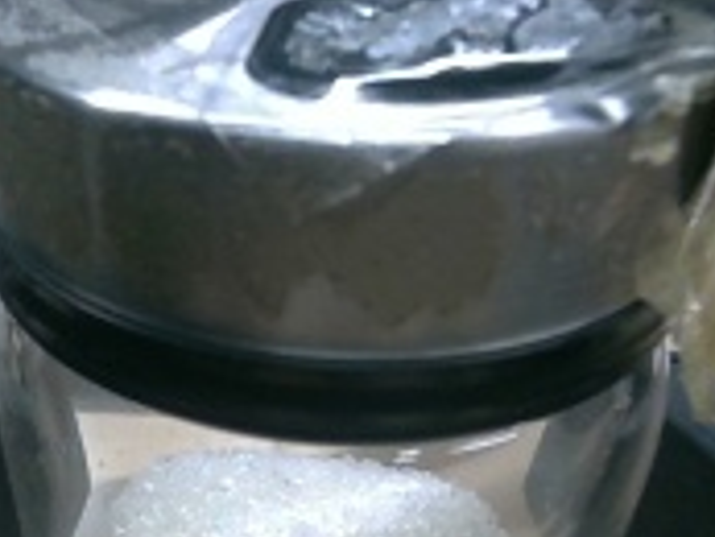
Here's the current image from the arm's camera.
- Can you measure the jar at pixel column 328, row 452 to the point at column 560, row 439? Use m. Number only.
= 0.017
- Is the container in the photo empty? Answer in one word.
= No
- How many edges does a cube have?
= A cube has 12 edges.
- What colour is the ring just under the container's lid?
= The ring is black.
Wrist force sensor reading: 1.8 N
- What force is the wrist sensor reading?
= The wrist sensor is reading 1.8 N.
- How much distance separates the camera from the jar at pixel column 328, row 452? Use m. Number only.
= 0.060
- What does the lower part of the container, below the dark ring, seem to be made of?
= It seems to be made of clear glass or clear plastic.
